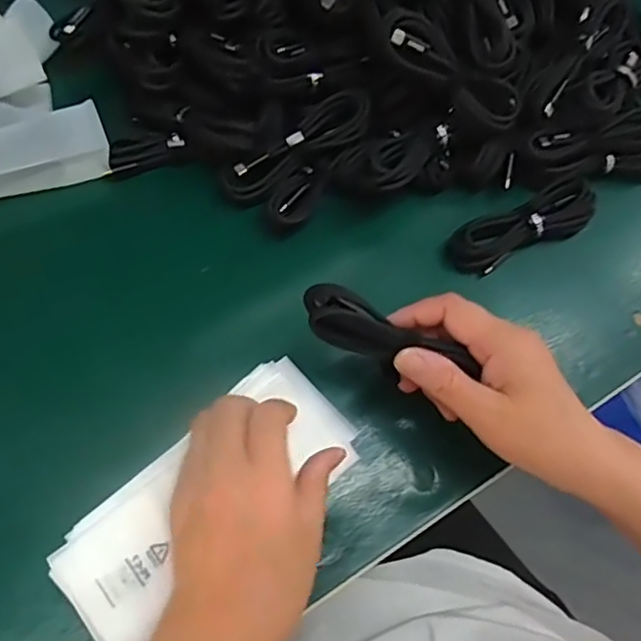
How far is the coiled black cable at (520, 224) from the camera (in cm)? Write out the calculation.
Edge pixels: (448, 261), (595, 194)
Real size: about 11.5 cm
Size in pixels = sqrt((595 - 448)^2 + (261 - 194)^2) = 162 px
Focal length: about 580 px
Depth = focal length * real size / size in pixels = 580 * 11.5 / 162 = 41.2 cm
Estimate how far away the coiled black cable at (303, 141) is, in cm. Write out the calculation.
Edge pixels: (220, 189), (369, 99)
Real size: about 12.3 cm
Size in pixels = sqrt((369 - 220)^2 + (189 - 99)^2) = 174 px
Depth = focal length * real size / size in pixels = 580 * 12.3 / 174 = 41.0 cm
